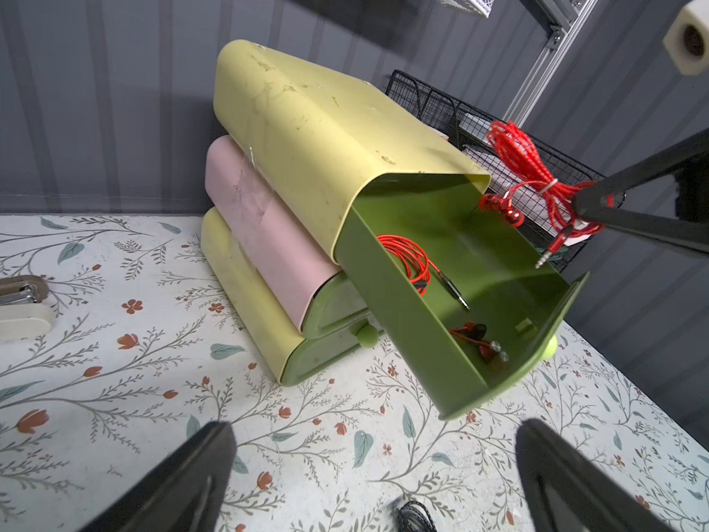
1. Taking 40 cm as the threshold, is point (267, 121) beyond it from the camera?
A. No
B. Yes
A. No
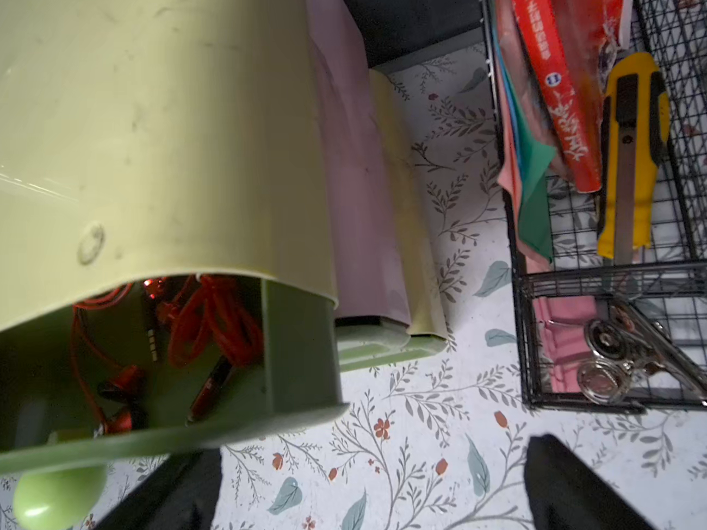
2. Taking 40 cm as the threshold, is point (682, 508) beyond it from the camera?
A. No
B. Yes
A. No
